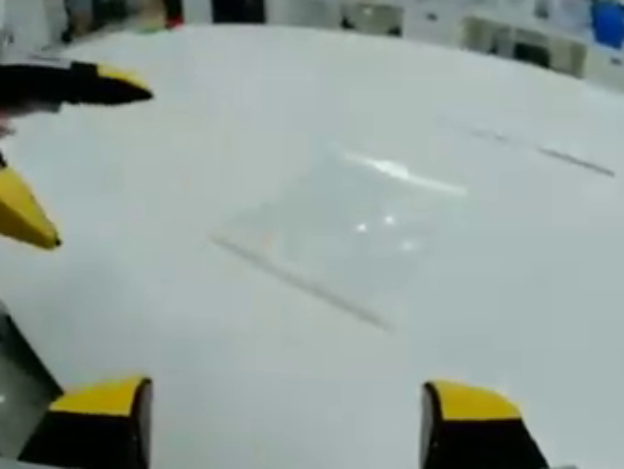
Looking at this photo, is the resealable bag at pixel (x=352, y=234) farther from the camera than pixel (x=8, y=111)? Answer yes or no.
Yes

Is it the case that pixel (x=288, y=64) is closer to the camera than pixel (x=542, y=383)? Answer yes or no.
No

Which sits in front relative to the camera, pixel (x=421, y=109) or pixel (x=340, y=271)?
Pixel (x=340, y=271)

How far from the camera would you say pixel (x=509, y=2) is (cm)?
174.6 centimeters

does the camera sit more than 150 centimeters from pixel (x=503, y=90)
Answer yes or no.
No

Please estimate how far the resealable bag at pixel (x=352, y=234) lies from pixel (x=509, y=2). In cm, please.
217.4 centimeters

